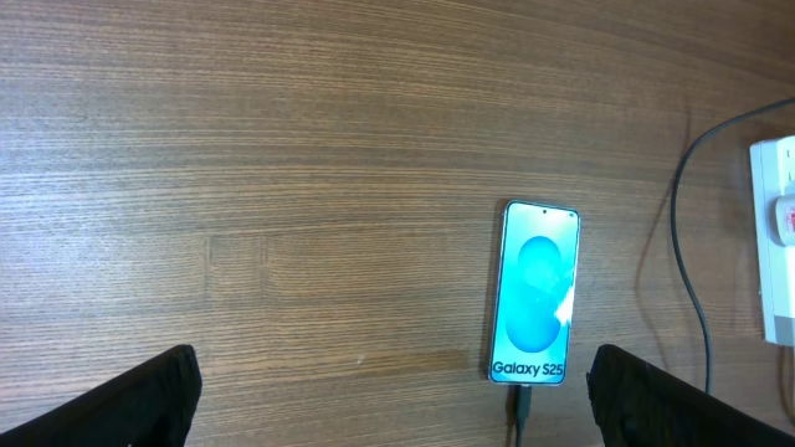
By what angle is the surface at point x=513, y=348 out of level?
3°
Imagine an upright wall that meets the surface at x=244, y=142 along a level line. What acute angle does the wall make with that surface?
90°
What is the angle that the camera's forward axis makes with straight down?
15°
